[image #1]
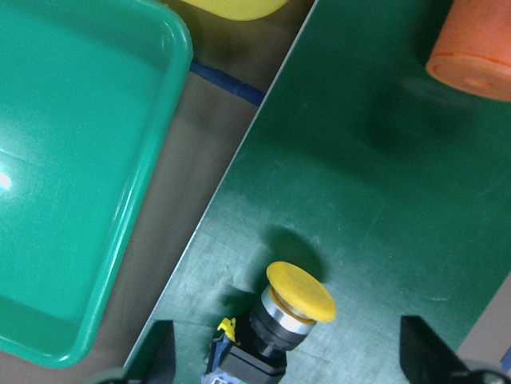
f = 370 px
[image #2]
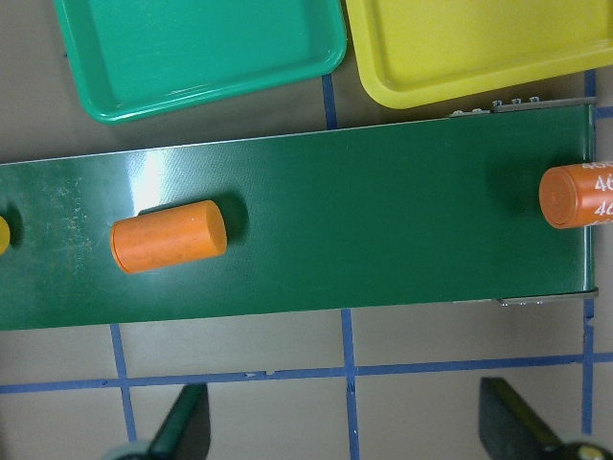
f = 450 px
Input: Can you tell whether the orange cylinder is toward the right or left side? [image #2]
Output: left
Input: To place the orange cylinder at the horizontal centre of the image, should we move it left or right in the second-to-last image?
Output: left
